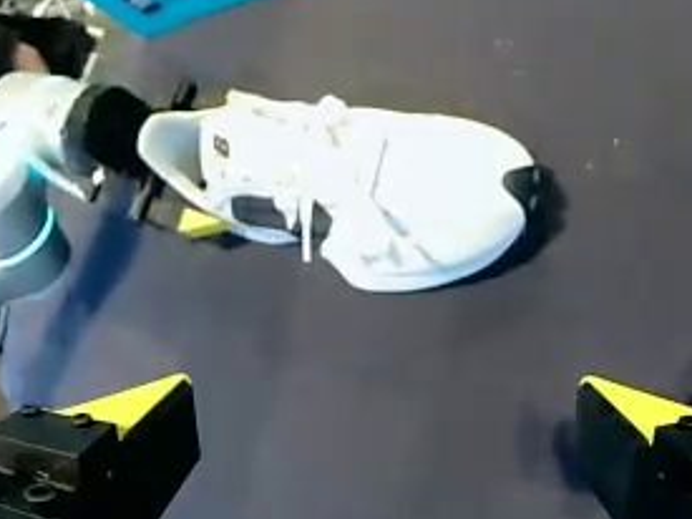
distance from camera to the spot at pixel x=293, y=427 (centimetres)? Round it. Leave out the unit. 37
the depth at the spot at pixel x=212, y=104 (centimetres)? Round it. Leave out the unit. 45
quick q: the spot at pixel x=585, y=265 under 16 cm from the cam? no
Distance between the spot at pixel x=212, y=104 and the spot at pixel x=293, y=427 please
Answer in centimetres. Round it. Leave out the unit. 28
